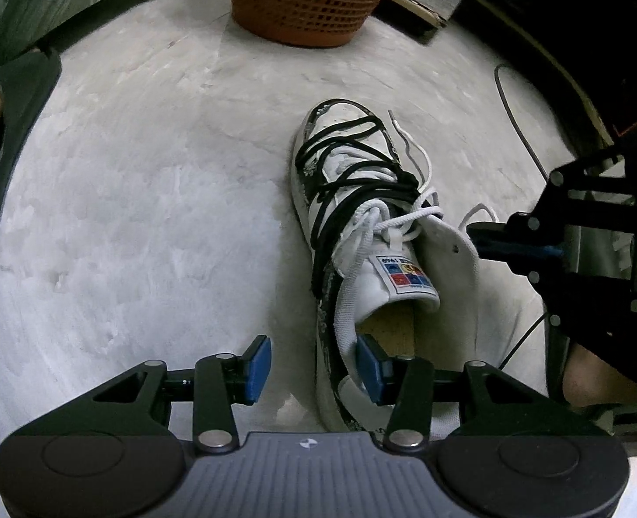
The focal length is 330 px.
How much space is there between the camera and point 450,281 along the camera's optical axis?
0.193 metres

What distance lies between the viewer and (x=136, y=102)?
266 mm

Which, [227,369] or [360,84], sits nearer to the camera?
[227,369]

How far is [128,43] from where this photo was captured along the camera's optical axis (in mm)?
288

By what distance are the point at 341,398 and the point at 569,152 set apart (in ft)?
2.363

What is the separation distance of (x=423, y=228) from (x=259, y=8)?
1.089 feet

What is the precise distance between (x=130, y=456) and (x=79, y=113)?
0.344 metres

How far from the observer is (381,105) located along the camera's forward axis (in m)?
0.362

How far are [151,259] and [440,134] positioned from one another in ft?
1.171

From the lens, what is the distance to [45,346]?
0.178 metres

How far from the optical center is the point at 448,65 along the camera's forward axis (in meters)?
0.465

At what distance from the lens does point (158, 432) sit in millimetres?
54

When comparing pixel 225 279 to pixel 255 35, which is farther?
pixel 255 35

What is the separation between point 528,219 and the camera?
145mm

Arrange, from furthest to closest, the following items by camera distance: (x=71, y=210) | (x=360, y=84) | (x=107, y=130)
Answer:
(x=360, y=84) > (x=107, y=130) > (x=71, y=210)

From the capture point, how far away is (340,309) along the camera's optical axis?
0.555 ft

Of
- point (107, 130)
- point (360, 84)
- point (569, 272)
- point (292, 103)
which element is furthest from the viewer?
point (360, 84)

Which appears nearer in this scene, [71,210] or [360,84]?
[71,210]

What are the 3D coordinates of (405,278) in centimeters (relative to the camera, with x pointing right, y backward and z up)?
(5.0, -18.4, -1.1)

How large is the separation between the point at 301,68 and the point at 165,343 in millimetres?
332

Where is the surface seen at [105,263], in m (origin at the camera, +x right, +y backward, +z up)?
(-0.165, -0.215, -0.003)

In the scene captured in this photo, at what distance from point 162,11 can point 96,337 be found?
432 millimetres

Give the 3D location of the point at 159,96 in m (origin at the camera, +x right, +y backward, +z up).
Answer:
(-0.161, -0.277, 0.167)
